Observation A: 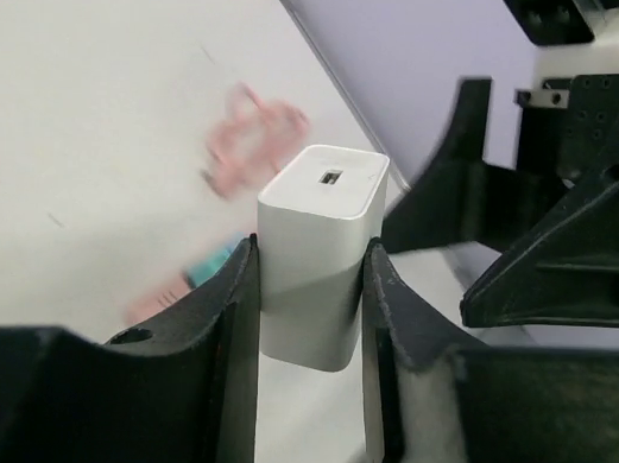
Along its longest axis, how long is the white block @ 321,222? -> Around 7.2 cm, longest side.
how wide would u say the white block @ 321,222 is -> Just about 2.9 cm.
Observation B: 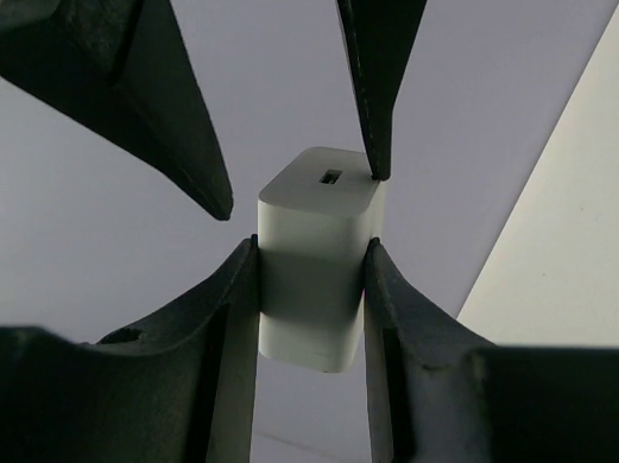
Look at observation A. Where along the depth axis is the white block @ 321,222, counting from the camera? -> About 12.3 cm from the camera.
